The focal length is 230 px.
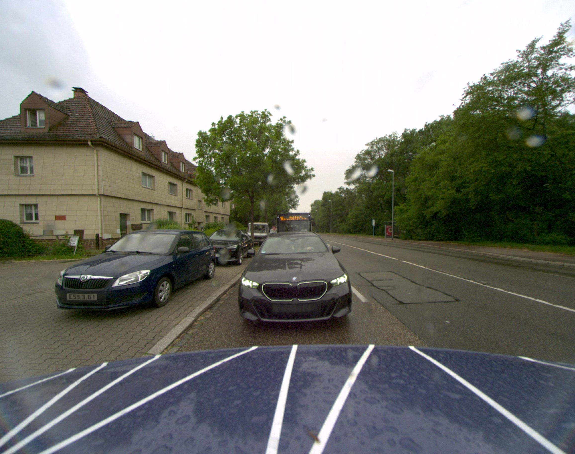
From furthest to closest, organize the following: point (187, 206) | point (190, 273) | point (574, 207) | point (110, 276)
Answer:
point (187, 206), point (574, 207), point (190, 273), point (110, 276)

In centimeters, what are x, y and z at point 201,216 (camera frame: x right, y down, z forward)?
(-1037, -125, 2787)

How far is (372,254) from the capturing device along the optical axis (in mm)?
13382

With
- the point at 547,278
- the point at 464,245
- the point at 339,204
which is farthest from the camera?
the point at 339,204

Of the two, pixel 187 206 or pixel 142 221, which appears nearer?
pixel 142 221

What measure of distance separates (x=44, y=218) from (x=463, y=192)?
31.5m

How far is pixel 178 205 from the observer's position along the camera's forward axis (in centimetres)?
2218

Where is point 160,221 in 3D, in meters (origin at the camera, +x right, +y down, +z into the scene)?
(-9.38, -0.41, 17.25)

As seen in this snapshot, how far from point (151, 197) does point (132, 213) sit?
2.38 metres

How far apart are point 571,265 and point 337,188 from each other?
63.3 m

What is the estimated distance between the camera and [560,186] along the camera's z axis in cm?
1339

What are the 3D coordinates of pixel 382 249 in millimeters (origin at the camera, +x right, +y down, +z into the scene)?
(6961, 1687, 16285)

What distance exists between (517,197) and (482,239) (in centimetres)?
553

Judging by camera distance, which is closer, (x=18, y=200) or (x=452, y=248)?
(x=18, y=200)

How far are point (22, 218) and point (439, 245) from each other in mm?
31202

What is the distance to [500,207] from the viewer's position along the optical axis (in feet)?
54.8

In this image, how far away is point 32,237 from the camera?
13364 mm

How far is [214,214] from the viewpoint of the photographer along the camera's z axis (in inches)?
1323

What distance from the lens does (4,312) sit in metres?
4.49

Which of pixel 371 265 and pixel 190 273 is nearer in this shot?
pixel 190 273

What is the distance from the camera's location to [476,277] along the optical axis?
274 inches

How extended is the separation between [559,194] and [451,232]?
10066 mm

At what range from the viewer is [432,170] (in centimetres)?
2494
